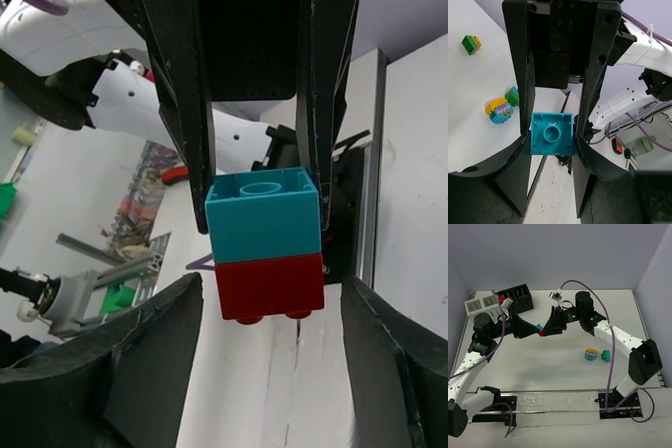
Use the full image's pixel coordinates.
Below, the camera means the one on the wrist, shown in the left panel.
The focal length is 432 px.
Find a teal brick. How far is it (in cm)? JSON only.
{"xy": [261, 218], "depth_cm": 12.2}
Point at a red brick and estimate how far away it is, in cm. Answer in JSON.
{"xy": [269, 284], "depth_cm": 12.8}
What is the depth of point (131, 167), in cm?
253.6
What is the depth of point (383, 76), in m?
0.66
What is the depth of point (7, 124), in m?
2.37
